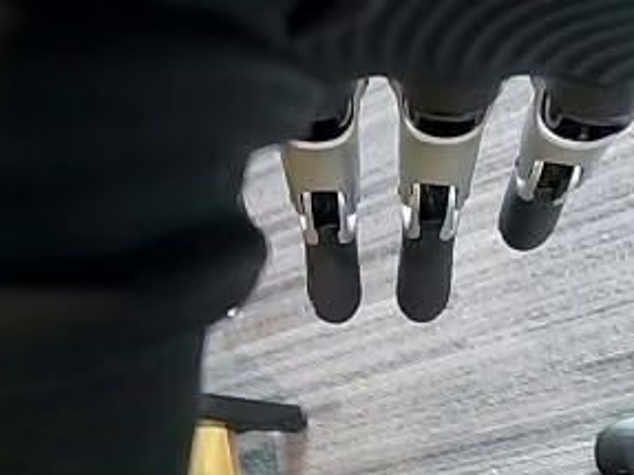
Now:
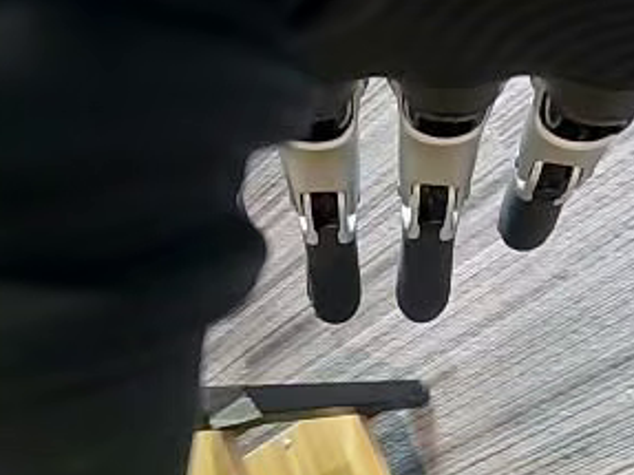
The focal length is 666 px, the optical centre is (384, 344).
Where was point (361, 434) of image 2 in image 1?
[224, 448]
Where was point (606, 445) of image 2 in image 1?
out of view
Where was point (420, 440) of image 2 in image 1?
[287, 466]
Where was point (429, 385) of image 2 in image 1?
[309, 414]
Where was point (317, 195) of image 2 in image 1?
on the gripper
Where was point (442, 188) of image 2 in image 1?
on the gripper
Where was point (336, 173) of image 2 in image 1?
on the gripper
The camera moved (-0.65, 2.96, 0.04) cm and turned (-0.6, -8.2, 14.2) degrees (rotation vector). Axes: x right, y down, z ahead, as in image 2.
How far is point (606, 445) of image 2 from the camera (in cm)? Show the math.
In image 1: out of view, so can't triangulate
Estimated depth ≈ 57.8 cm
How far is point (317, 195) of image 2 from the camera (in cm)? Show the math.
In image 1: it moves with the camera, so can't triangulate
Estimated depth ≈ 14.0 cm
